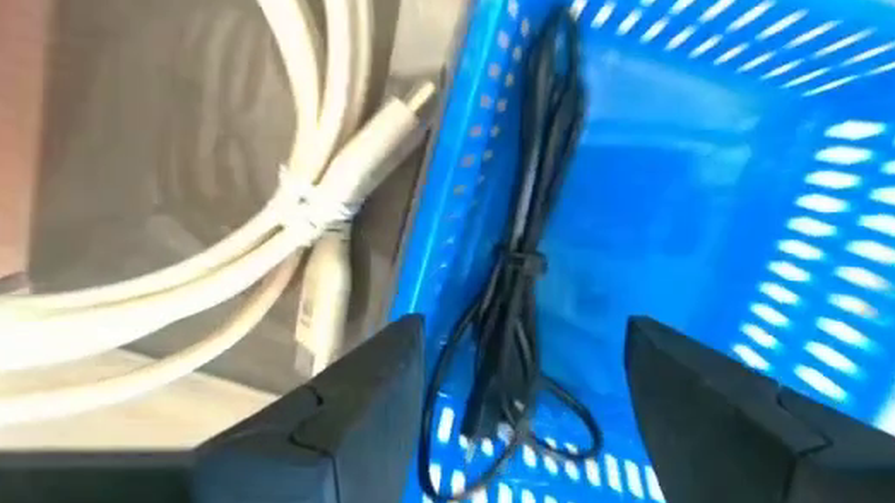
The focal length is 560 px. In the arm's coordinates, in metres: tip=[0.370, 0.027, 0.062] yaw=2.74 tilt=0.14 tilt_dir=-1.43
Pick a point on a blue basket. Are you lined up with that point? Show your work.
Blue basket: pixel (755, 195)
Where the gripper would land: (529, 265)
Gap right in the picture ≈ 0.070 m
Gap up in the picture ≈ 0.017 m
Picture right, in the arm's axes = (cos(yaw), sin(yaw)) = (cos(2.74), sin(2.74)) = (-0.920, 0.391)
Picture up, in the arm's axes = (-sin(yaw), cos(yaw)) = (-0.391, -0.920)
Move = gap right × picture right + gap up × picture up = 0.070 × (-0.920, 0.391) + 0.017 × (-0.391, -0.920) = (-0.071, 0.012) m
Target = tip + move = (0.370, 0.027) + (-0.071, 0.012) = (0.299, 0.039) m
Length of the move = √((-0.071)² + 0.012²) = 0.072 m
Lined up (within 0.02 m)? 0.072 ≥ 0.02, so no
